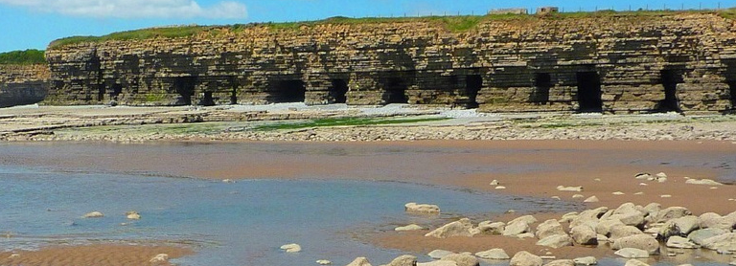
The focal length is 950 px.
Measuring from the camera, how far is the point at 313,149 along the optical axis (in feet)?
101

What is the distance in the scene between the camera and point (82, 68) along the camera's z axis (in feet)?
205

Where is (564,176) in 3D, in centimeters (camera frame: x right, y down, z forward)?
(420, 93, 2053)

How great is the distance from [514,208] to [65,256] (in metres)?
7.46

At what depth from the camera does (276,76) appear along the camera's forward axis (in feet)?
179

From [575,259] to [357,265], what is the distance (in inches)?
103

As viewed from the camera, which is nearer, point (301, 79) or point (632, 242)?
point (632, 242)

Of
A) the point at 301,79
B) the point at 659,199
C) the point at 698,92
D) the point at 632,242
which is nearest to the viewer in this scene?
the point at 632,242

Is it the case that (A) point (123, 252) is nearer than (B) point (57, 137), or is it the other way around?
(A) point (123, 252)

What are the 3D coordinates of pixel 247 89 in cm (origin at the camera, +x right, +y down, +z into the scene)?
(-712, -258, 5583)

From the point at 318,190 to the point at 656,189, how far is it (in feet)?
20.8

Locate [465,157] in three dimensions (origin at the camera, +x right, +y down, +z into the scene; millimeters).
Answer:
(2697, 681, 26570)

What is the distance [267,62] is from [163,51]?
8.06 meters

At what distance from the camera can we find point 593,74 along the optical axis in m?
49.4

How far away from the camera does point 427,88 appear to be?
5052 centimetres

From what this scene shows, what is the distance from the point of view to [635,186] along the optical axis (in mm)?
18333

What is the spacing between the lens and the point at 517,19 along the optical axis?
158ft

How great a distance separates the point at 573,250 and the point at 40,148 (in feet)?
85.0

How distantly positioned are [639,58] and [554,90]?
4.31 meters

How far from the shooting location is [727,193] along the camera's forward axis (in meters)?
16.7

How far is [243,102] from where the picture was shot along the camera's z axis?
55.6m

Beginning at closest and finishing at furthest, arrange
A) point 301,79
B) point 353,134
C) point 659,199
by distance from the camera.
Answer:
point 659,199 → point 353,134 → point 301,79
